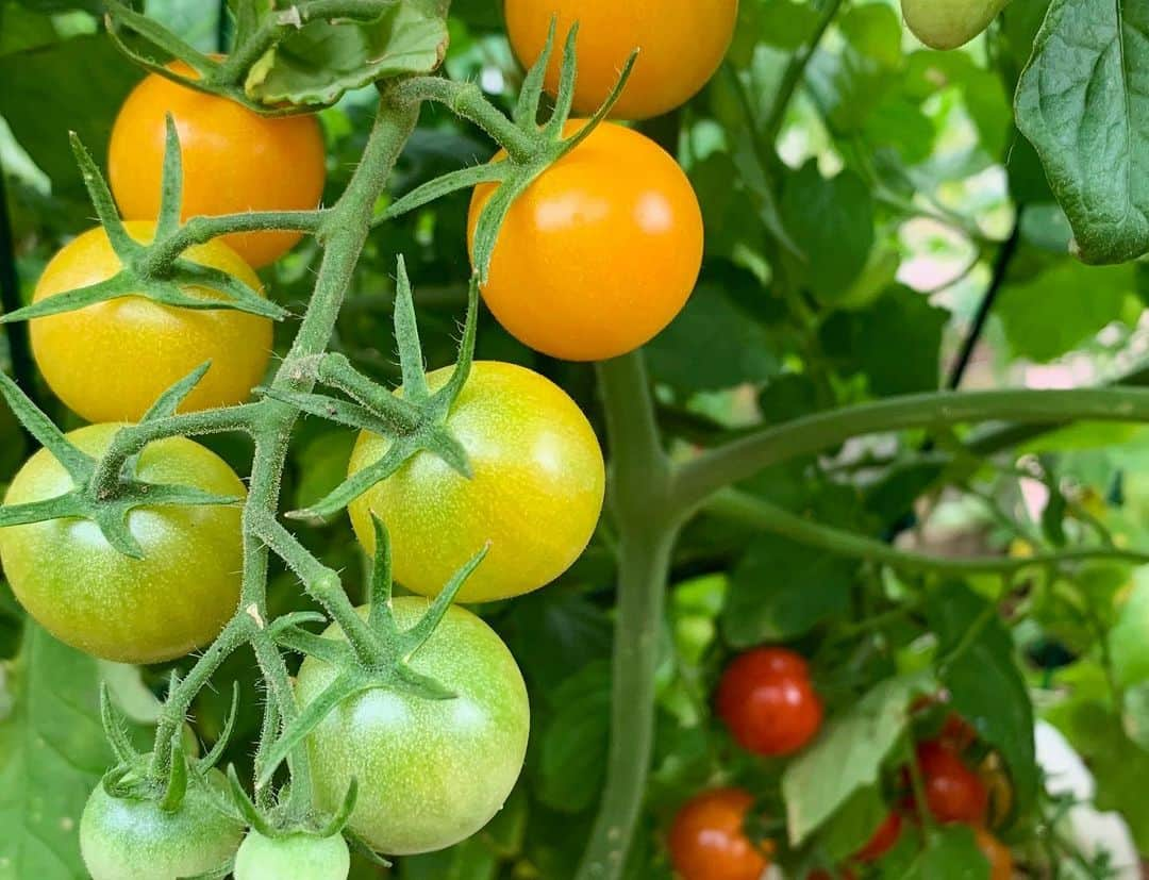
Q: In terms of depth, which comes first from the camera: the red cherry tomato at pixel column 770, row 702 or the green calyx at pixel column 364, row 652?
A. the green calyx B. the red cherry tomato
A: A. the green calyx
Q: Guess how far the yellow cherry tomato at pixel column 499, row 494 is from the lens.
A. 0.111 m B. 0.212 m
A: B. 0.212 m
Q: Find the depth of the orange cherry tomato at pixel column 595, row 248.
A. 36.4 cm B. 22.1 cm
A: B. 22.1 cm
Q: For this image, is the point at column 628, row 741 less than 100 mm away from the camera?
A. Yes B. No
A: B. No
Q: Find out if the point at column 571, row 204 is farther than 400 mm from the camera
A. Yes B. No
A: B. No
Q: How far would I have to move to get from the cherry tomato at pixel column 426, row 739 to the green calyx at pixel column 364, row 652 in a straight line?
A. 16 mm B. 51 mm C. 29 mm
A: A. 16 mm
